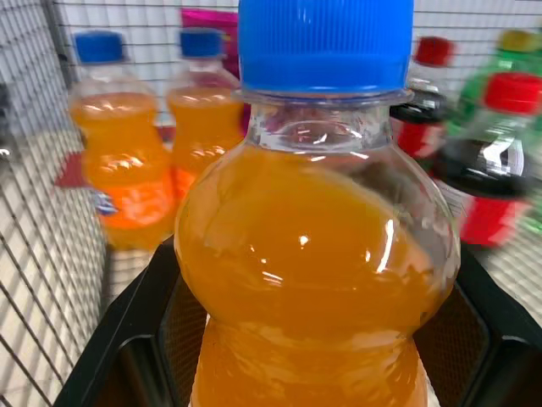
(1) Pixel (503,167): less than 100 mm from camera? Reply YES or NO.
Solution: NO.
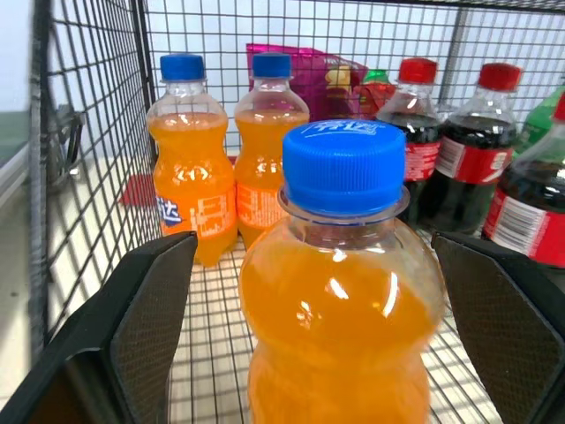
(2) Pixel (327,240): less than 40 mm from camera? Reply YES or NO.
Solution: NO.
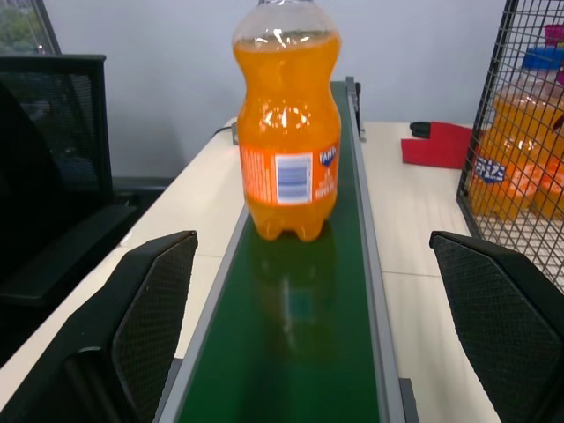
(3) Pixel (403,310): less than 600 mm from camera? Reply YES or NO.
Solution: YES.
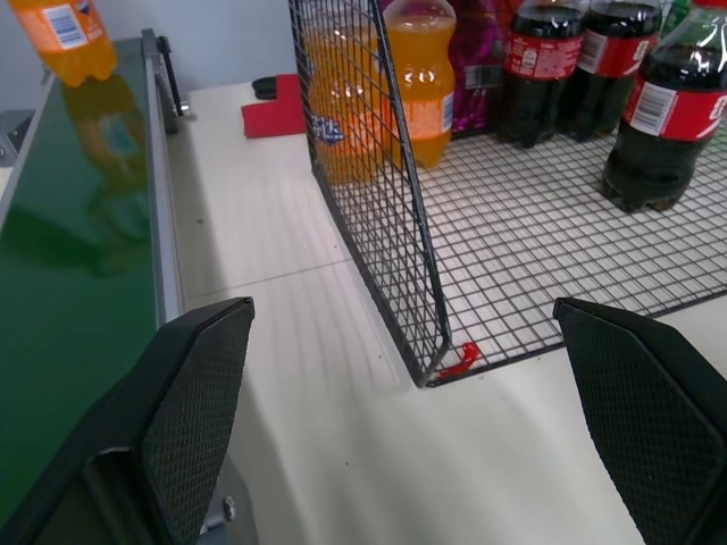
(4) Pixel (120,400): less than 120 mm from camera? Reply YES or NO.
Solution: YES.
